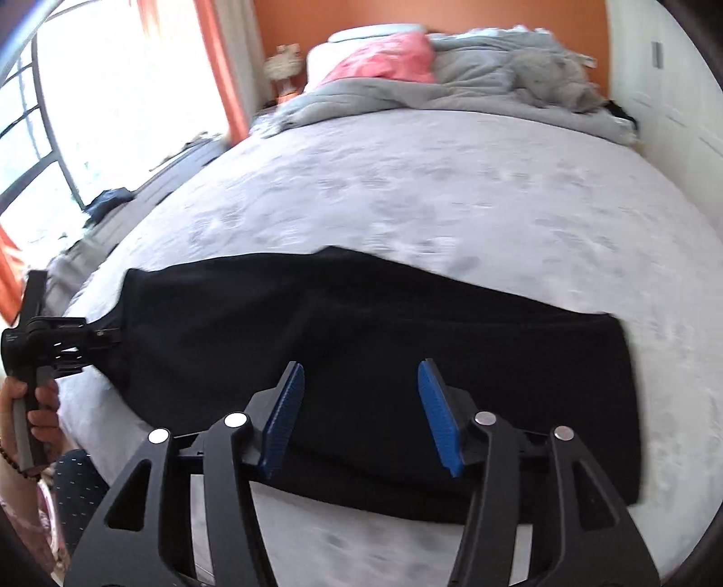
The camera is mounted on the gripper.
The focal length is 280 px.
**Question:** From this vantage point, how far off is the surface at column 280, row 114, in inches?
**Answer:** 36.9 inches

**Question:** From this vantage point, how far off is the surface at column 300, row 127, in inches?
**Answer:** 34.3 inches

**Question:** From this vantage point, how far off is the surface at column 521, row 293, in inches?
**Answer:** 10.0 inches

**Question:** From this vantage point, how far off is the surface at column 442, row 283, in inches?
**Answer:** 10.1 inches

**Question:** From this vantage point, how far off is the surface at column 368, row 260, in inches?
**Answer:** 11.0 inches

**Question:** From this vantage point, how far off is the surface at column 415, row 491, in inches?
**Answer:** 5.8 inches

